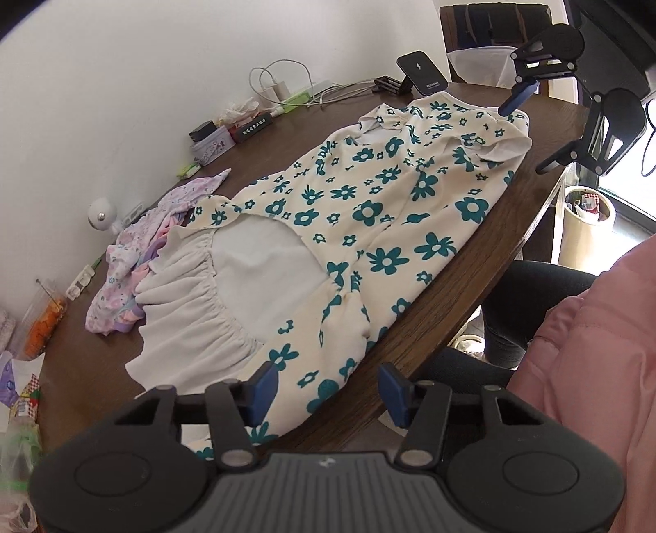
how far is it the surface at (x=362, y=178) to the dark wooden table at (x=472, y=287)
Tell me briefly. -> Somewhere around 19.8 centimetres.
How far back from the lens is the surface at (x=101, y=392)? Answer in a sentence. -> I'd say 30.5 centimetres.
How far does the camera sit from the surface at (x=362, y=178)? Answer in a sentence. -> I'd estimate 33.9 centimetres.
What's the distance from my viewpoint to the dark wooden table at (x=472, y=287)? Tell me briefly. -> Looks like 20.6 centimetres.
